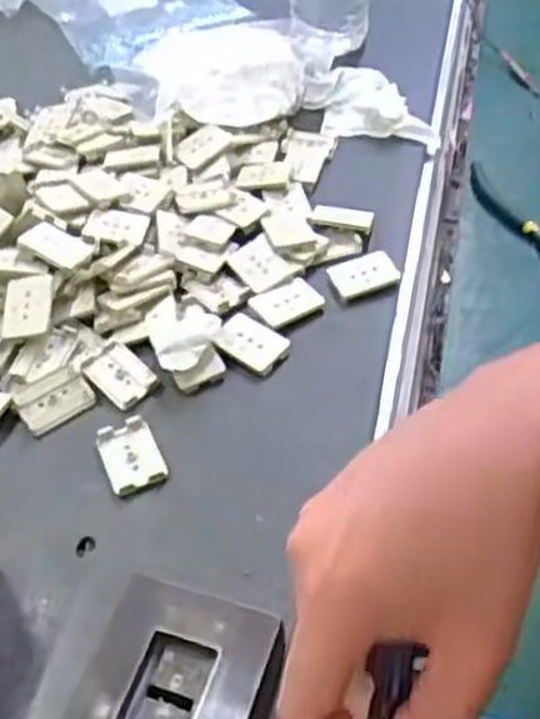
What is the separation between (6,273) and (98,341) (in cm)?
6.8

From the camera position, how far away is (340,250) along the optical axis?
21.01 inches

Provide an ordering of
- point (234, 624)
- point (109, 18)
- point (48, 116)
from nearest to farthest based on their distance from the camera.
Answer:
1. point (234, 624)
2. point (48, 116)
3. point (109, 18)

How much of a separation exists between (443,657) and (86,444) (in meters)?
0.23

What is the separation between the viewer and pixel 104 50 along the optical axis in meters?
0.69

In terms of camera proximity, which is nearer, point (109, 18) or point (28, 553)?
point (28, 553)

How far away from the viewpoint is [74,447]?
449 millimetres

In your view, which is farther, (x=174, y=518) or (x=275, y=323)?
(x=275, y=323)

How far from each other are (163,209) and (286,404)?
0.528 ft

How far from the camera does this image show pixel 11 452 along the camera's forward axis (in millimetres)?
450

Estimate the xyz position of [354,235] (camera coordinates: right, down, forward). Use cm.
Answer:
(5.1, -7.6, 53.6)

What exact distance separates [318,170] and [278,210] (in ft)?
0.22

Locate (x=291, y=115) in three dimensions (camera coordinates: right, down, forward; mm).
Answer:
(16, -177, 628)

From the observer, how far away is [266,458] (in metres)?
0.44

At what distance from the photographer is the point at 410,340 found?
0.54 meters

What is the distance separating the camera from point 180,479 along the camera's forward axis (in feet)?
1.42

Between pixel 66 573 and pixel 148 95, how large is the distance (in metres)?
0.36

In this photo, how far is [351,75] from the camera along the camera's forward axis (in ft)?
2.11

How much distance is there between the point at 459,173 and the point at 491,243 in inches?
3.95

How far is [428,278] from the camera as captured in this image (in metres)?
0.57

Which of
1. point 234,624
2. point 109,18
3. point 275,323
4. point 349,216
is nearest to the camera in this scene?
point 234,624

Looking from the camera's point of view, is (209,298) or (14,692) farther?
(209,298)

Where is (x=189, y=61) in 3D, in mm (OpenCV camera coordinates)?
(-58, -213, 611)
